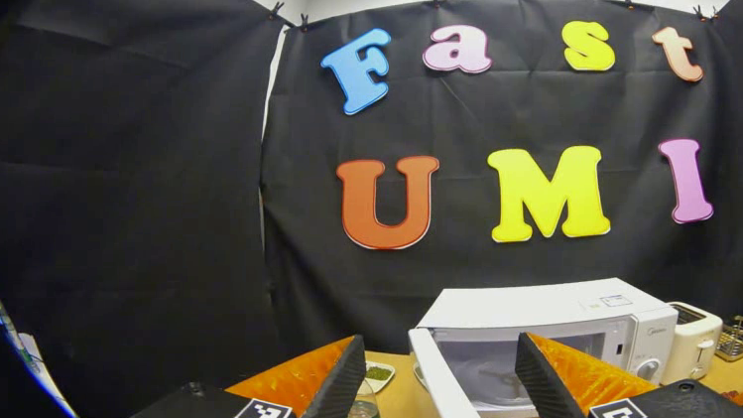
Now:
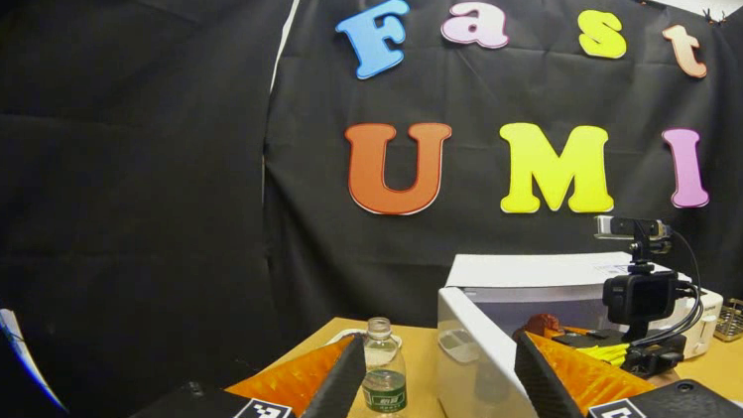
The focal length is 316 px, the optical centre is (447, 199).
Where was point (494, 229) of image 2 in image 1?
[488, 259]
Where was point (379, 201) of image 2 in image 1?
[372, 236]
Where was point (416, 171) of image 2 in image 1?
[406, 205]
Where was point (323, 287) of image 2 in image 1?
[325, 319]
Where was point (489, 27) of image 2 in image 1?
[471, 51]
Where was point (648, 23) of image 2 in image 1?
[636, 28]
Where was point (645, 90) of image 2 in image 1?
[638, 101]
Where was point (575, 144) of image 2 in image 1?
[567, 166]
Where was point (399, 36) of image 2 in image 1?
[382, 67]
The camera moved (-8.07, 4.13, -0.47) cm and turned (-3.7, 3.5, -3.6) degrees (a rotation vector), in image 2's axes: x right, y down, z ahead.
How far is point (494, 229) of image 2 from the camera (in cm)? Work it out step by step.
Same point in image 1: (488, 259)
Lens distortion: too large to triangulate
Depth ≈ 84.1 cm
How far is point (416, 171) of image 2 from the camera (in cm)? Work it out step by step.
Same point in image 1: (406, 205)
Lens distortion: small
With the camera's turn undone = (406, 205) rotated by (3.7, -3.5, 3.6) degrees = (386, 181)
Parallax in x = 386 - 416 = -30 px
Pixels from centre = 386 - 447 = -61 px
Depth = (focal length * move right - pixels from centre * move ahead) / parallax = (316 * (-8.07) - (-61) * (-0.47)) / (-30) = (-2550.12 - 28.67) / (-30) = -2578.79 / (-30) = 86.0 cm
